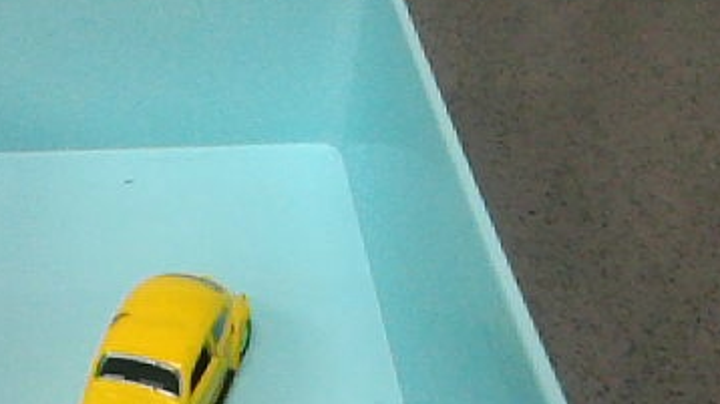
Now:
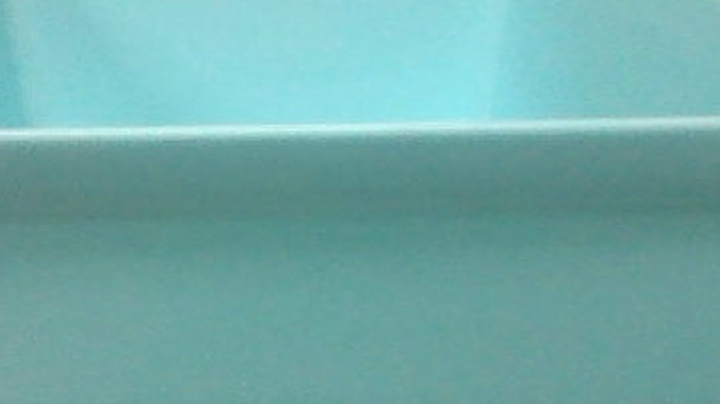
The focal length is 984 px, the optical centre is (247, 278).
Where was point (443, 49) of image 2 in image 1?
[298, 79]
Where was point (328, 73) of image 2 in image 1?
[187, 100]
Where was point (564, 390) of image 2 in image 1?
out of view
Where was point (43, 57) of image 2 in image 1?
out of view
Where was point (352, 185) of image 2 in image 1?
out of view
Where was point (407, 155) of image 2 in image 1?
out of view
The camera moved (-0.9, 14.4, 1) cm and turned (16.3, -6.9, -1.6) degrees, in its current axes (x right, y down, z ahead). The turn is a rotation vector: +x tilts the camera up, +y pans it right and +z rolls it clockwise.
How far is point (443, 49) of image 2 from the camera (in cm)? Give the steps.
Same point in image 1: (298, 79)
Lens distortion: small
Without the rotation = (298, 79) rotated by (-16.3, 6.9, 1.6) degrees = (419, 364)
Disparity in y = 364 - 49 = 315 px
Pixels from centre = 364 - 278 = 86 px
Depth = (focal length × move down - pixels from centre × move ahead) / disparity = (984 × 14.4 - 86 × 1) / 315 = (14169.6 - 86) / 315 = 14083.6 / 315 = 44.7 cm
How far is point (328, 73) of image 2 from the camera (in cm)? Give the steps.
Same point in image 1: (187, 100)
Lens distortion: small
Without the rotation = (187, 100) rotated by (-16.3, 6.9, 1.6) degrees = (307, 383)
Disparity in y = 383 - 73 = 310 px
Pixels from centre = 383 - 278 = 105 px
Depth = (focal length × move down - pixels from centre × move ahead) / disparity = (984 × 14.4 - 105 × 1) / 310 = (14169.6 - 105) / 310 = 14064.6 / 310 = 45.4 cm
